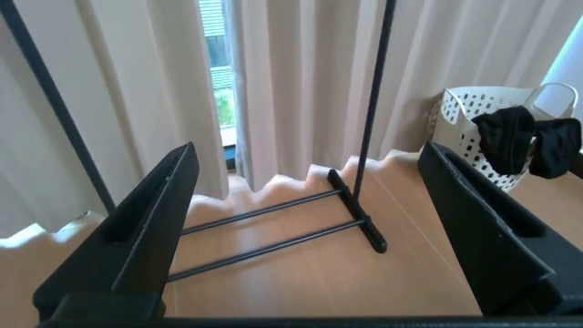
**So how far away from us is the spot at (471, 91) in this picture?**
1227 mm.

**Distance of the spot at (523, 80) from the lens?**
1294 mm.

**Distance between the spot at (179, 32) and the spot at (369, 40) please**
581 mm.

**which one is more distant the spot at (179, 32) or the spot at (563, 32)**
The spot at (563, 32).

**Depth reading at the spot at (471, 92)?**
1227 mm.

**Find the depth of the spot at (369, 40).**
967 mm.

